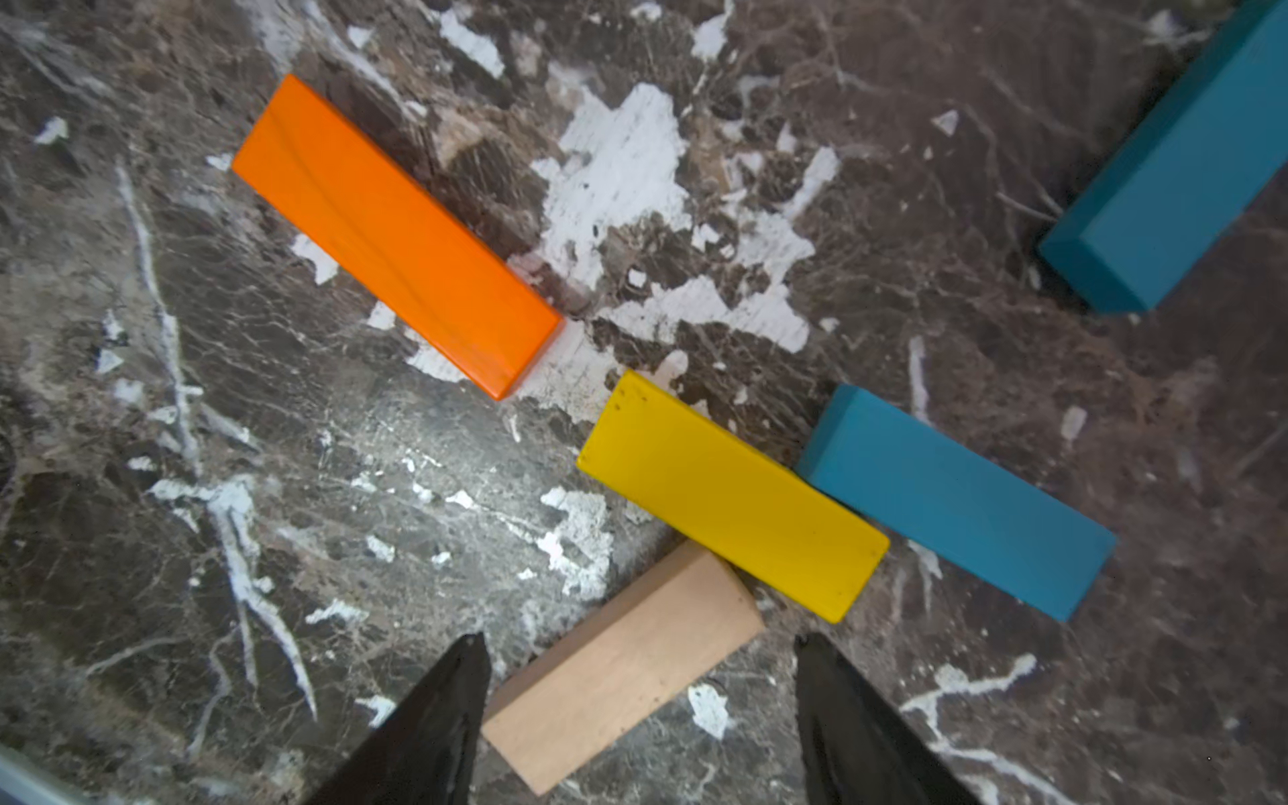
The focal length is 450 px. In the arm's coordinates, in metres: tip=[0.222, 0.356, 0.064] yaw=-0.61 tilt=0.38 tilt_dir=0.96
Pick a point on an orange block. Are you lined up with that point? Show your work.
Orange block: at (310, 163)
Going straight down, the gripper lands at: (642, 553)
Gap right in the picture ≈ -0.087 m
Gap up in the picture ≈ 0.106 m
Picture right, in the arm's axes = (cos(yaw), sin(yaw)) = (cos(-0.61), sin(-0.61)) = (0.820, -0.573)
Picture up, in the arm's axes = (-sin(yaw), cos(yaw)) = (0.573, 0.820)
Move = gap right × picture right + gap up × picture up = -0.087 × (0.820, -0.573) + 0.106 × (0.573, 0.820) = (-0.011, 0.137) m
Goal = tip + move = (0.222, 0.356) + (-0.011, 0.137) = (0.211, 0.493) m
Length of the move = √((-0.011)² + 0.137²) = 0.137 m
Lined up (within 0.02 m)? 0.137 ≥ 0.02, so no
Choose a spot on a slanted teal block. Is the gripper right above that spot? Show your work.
Slanted teal block: at (1164, 172)
Going straight down, the gripper lands at: (642, 553)
Gap right in the picture ≈ 0.137 m
Gap up in the picture ≈ 0.106 m
Picture right, in the arm's axes = (cos(yaw), sin(yaw)) = (cos(-0.61), sin(-0.61)) = (0.820, -0.573)
Picture up, in the arm's axes = (-sin(yaw), cos(yaw)) = (0.573, 0.820)
Move = gap right × picture right + gap up × picture up = 0.137 × (0.820, -0.573) + 0.106 × (0.573, 0.820) = (0.173, 0.008) m
Goal = tip + move = (0.222, 0.356) + (0.173, 0.008) = (0.395, 0.364) m
Length of the move = √(0.173² + 0.008²) = 0.173 m
Lined up (within 0.02 m)? 0.173 ≥ 0.02, so no
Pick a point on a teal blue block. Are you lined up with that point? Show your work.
Teal blue block: at (879, 459)
Going straight down, the gripper lands at: (642, 553)
Gap right in the picture ≈ 0.067 m
Gap up in the picture ≈ 0.033 m
Picture right, in the arm's axes = (cos(yaw), sin(yaw)) = (cos(-0.61), sin(-0.61)) = (0.820, -0.573)
Picture up, in the arm's axes = (-sin(yaw), cos(yaw)) = (0.573, 0.820)
Move = gap right × picture right + gap up × picture up = 0.067 × (0.820, -0.573) + 0.033 × (0.573, 0.820) = (0.074, -0.011) m
Goal = tip + move = (0.222, 0.356) + (0.074, -0.011) = (0.296, 0.345) m
Length of the move = √(0.074² + (-0.011)²) = 0.075 m
Lined up (within 0.02 m)? 0.075 ≥ 0.02, so no
